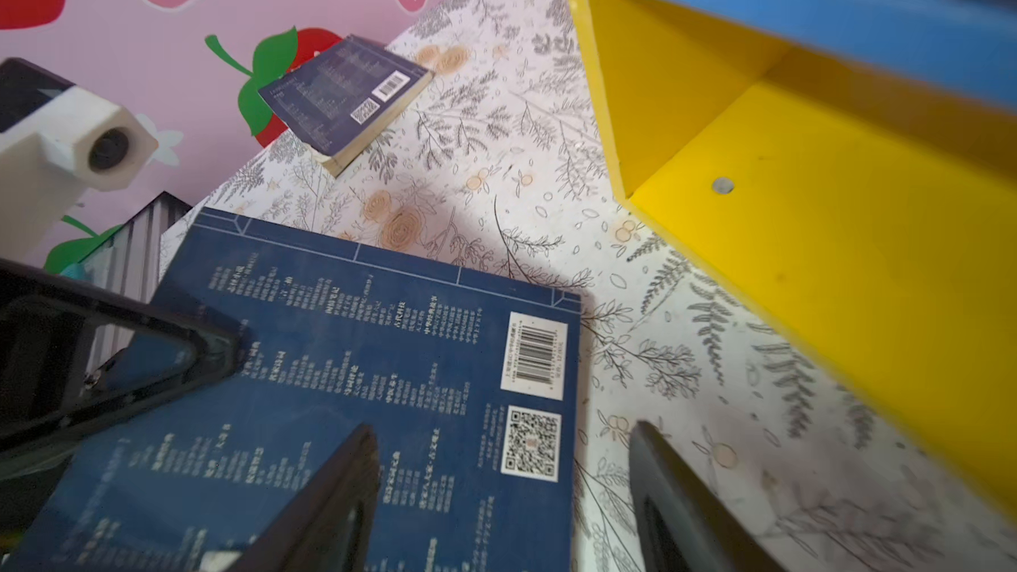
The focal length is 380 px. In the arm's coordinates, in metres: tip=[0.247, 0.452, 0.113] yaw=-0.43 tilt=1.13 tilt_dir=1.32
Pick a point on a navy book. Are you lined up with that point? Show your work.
Navy book: pixel (336, 101)
Spot straight below the gripper: (575, 480)
Error right in the image ≈ -0.205 m
Error up in the image ≈ 0.317 m
Image right, in the arm's axes = (cos(yaw), sin(yaw)) = (cos(-0.43), sin(-0.43)) = (0.909, -0.417)
Image up, in the arm's axes = (-sin(yaw), cos(yaw)) = (0.417, 0.909)
Move = error right * image right + error up * image up = -0.205 * (0.909, -0.417) + 0.317 * (0.417, 0.909) = (-0.054, 0.374) m
New position = tip + move = (0.247, 0.452) + (-0.054, 0.374) = (0.193, 0.826) m
Length of the move = sqrt((-0.054)^2 + 0.374^2) = 0.378 m
Lined up (within 0.02 m)? 0.378 >= 0.02, so no
